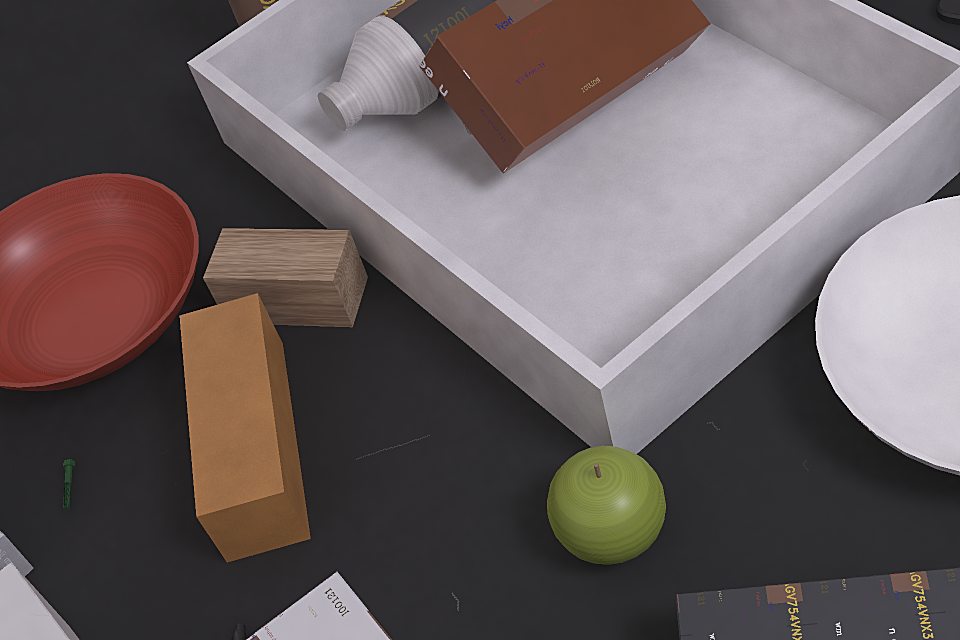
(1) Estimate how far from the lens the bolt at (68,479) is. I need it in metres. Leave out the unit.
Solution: 0.854
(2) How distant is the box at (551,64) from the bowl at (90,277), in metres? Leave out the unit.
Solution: 0.332
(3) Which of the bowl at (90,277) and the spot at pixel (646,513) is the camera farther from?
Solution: bowl at (90,277)
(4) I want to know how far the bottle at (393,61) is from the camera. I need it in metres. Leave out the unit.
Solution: 0.945
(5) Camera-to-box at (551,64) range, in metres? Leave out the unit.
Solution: 0.895
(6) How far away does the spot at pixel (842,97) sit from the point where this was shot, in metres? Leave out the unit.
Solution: 0.926
